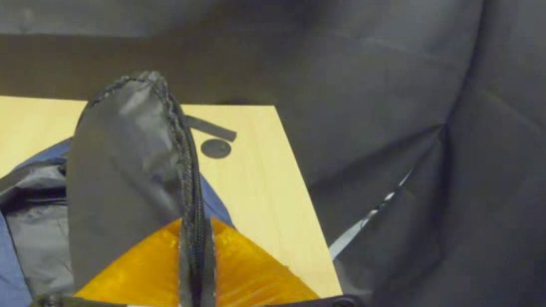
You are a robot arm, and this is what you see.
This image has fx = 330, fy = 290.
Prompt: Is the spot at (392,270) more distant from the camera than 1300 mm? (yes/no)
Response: No

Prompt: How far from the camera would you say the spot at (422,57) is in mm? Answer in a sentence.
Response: It's 625 mm away.

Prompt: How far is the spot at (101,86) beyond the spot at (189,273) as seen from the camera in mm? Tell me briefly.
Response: About 513 mm.

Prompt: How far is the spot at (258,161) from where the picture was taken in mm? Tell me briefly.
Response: About 601 mm.

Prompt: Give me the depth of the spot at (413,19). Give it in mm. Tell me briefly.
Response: About 564 mm from the camera.

